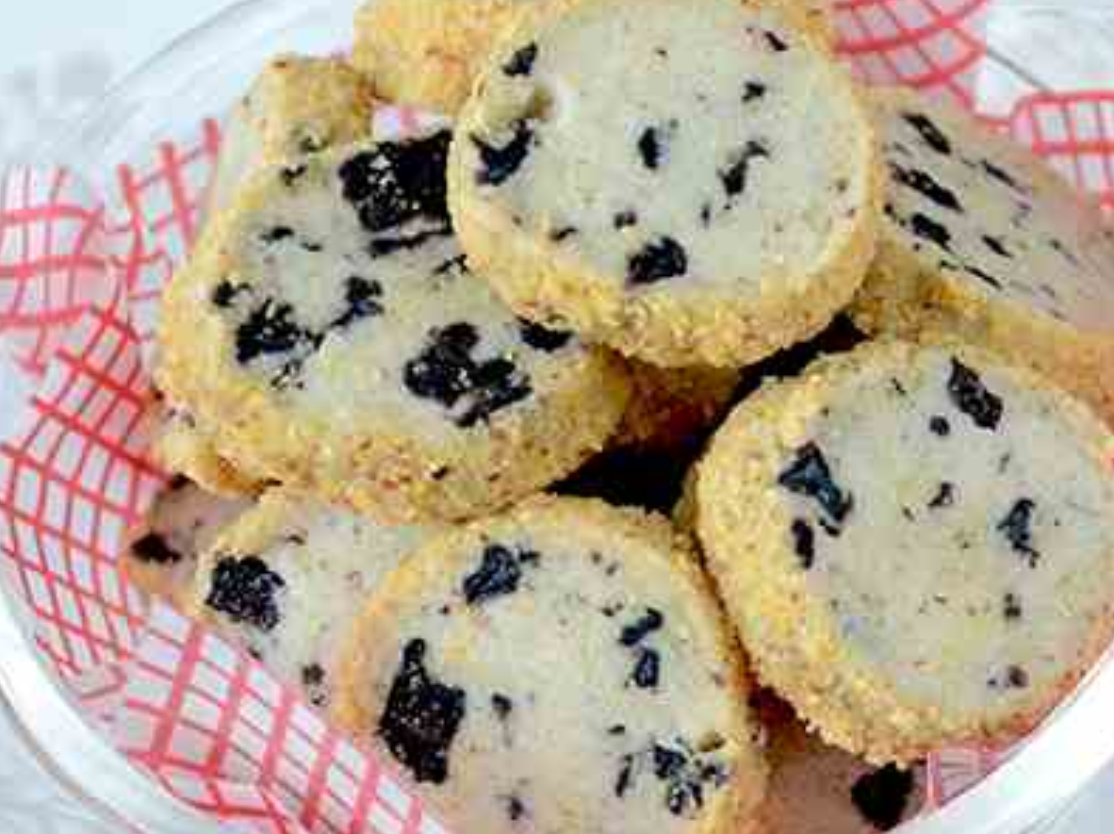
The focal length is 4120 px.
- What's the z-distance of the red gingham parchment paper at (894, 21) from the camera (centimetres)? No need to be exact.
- Around 46 centimetres.
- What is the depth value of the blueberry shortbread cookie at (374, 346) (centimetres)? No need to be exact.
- I'd estimate 41 centimetres.
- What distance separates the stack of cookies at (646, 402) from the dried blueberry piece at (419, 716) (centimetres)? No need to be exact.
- Approximately 4 centimetres.
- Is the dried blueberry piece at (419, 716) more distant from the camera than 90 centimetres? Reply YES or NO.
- NO
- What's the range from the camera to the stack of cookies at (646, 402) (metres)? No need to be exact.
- Around 0.42 metres.
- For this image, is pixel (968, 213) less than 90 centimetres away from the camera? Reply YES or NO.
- YES
